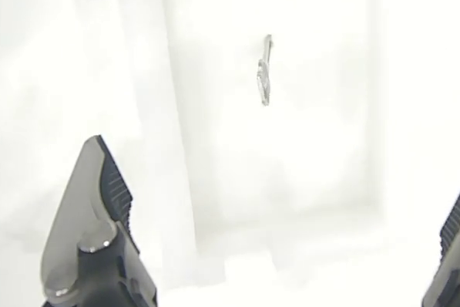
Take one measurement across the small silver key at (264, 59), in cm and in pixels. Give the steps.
Actual span ≈ 4.1 cm
Edges: (262, 104), (266, 35)
Span in pixels = √((266 − 262)² + (104 − 35)²) = 69 px
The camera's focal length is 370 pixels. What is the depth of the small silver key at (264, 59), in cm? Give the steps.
Depth = focal length × actual span ÷ span in pixels = 370 × 4.1 ÷ 69 = 22.0 cm
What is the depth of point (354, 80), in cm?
23.1
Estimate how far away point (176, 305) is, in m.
0.265
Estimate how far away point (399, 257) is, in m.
0.301
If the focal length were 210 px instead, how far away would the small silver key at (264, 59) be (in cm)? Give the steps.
Depth = focal length × actual span ÷ span in pixels = 210 × 4.1 ÷ 69 = 12.5 cm
